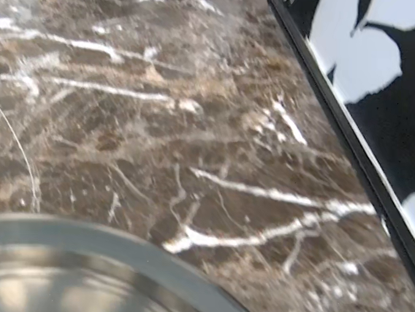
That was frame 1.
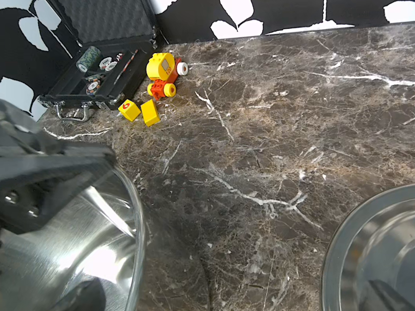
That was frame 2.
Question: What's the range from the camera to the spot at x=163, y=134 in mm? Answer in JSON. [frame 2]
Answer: {"estimate_mm": 512}

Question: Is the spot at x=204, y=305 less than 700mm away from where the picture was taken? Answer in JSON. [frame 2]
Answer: {"estimate": true}

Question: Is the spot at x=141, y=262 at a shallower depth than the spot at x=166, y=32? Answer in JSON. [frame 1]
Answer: {"estimate": true}

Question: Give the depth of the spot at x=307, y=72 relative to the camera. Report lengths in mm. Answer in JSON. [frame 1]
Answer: {"estimate_mm": 381}

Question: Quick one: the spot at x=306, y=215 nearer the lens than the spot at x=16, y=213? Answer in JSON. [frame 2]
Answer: {"estimate": false}

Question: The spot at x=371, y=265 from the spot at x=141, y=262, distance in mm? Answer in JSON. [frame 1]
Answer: {"estimate_mm": 137}

